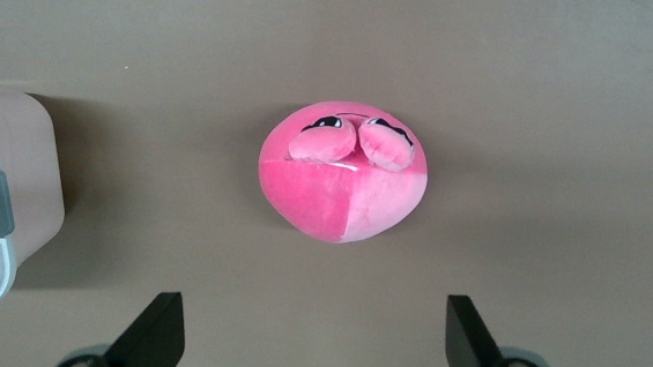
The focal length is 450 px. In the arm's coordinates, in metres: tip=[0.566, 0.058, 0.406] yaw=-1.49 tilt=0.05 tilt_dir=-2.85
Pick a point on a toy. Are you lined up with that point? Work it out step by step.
Toy: at (342, 167)
Going straight down, the gripper lands at: (332, 160)
Error right in the image ~ 0.010 m
Error up in the image ~ -0.008 m
Image right, in the arm's axes = (cos(yaw), sin(yaw)) = (cos(-1.49), sin(-1.49)) = (0.081, -0.997)
Image up, in the arm's axes = (-sin(yaw), cos(yaw)) = (0.997, 0.081)
Move = error right * image right + error up * image up = 0.010 * (0.081, -0.997) + (-0.008) * (0.997, 0.081) = (-0.007, -0.011) m
Goal = tip + move = (0.566, 0.058) + (-0.007, -0.011) = (0.559, 0.047) m
Length of the move = sqrt((-0.007)**2 + (-0.011)**2) = 0.013 m
Lined up (within 0.02 m)? 0.013 < 0.02, so yes
